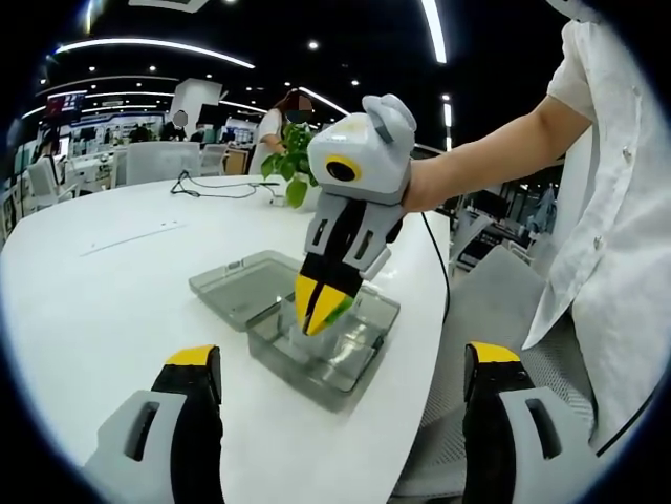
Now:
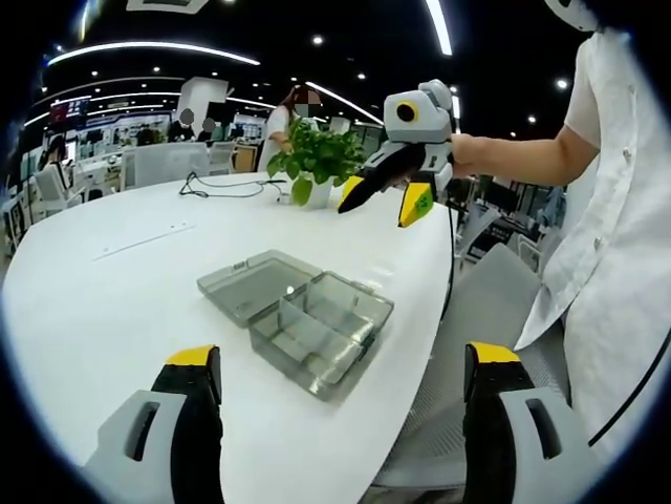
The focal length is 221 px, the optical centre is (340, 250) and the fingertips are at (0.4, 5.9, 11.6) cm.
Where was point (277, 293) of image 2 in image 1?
[275, 295]
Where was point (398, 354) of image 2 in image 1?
[406, 358]
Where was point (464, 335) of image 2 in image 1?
[468, 336]
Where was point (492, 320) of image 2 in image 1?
[496, 321]
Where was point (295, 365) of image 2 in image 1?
[299, 371]
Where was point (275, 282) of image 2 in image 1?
[272, 284]
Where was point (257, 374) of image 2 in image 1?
[256, 380]
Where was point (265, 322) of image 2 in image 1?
[265, 325]
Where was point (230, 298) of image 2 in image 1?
[225, 300]
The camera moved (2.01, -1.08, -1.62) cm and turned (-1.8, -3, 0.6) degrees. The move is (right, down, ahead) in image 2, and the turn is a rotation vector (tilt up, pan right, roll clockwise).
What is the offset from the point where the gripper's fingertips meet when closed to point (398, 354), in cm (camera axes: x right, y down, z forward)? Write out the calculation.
Same point in image 1: (406, 358)
Lens distortion: large, but it mostly cancels out here
Corrected for the turn = (406, 358) rotated by (1.8, 3, -0.6) degrees = (419, 351)
Parallax in x = 419 - 398 = 21 px
Pixels from centre = 419 - 340 = 79 px
Depth = (focal length * move right - pixels from centre * move ahead) / parallax = (221 * 2.01 - 79 * (-1.62)) / 21 = (444.21 - (-127.98)) / 21 = 572.19 / 21 = 27.2 cm
Right of the camera ≈ 8.0 cm
Down from the camera ≈ 14.2 cm
Offset = (right, down, depth) - fingertips = (8.0, 14.2, 27.2) - (0.4, 5.9, 11.6) = (7.6, 8.3, 15.6) cm
Between the fingers? no
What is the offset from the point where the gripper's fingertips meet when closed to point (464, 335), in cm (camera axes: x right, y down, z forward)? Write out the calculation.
Same point in image 1: (468, 336)
Lens distortion: too large to triangulate
Depth by eye ≈ 28.1 cm
Right of the camera ≈ 18.9 cm
Down from the camera ≈ 12.9 cm
Offset = (right, down, depth) - fingertips = (18.9, 12.9, 28.1) - (0.4, 5.9, 11.6) = (18.5, 7.0, 16.5) cm
Between the fingers? no
